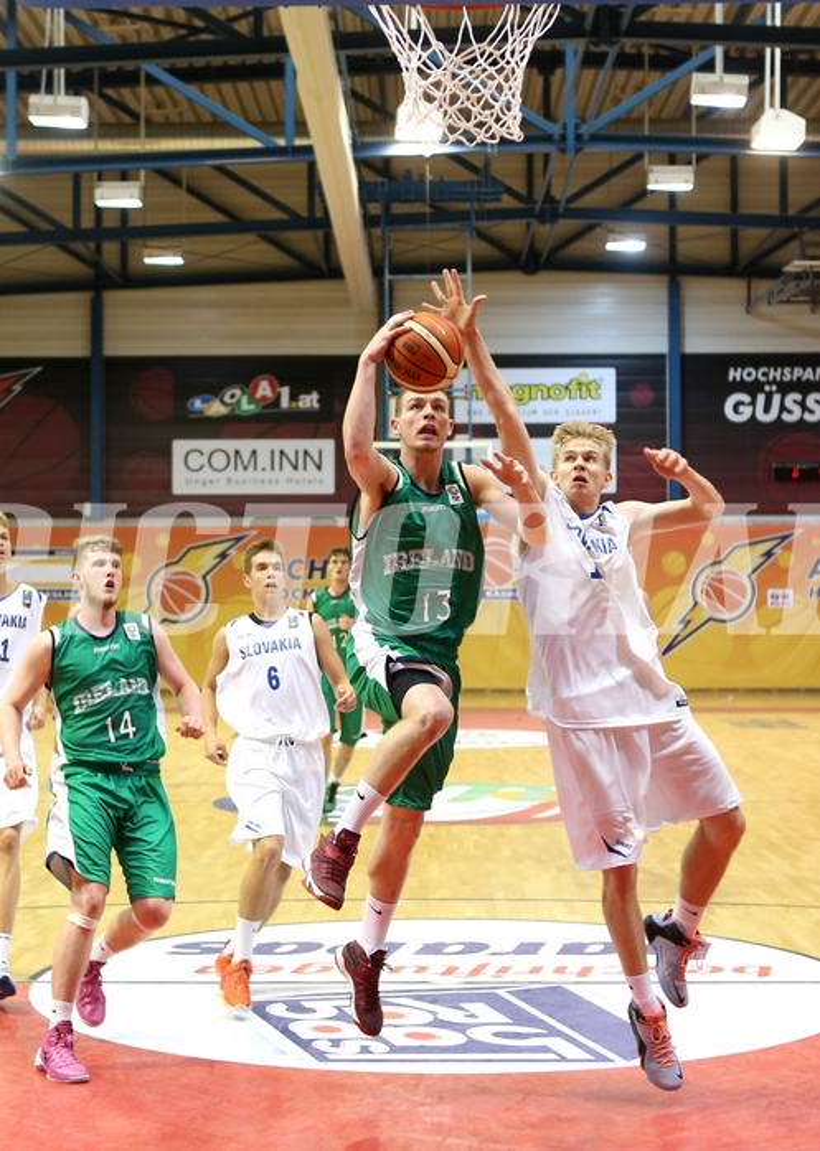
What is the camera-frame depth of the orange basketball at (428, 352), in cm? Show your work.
Edges: (424, 311), (424, 393)
Actual size parallel to the image plane ≈ 30.6 cm
Apparent size = 393 - 311 = 82 px
Focal length ≈ 1360 px
Distance from the camera = focal length * actual size / apparent size = 1360 * 30.6 / 82 = 507.5 cm
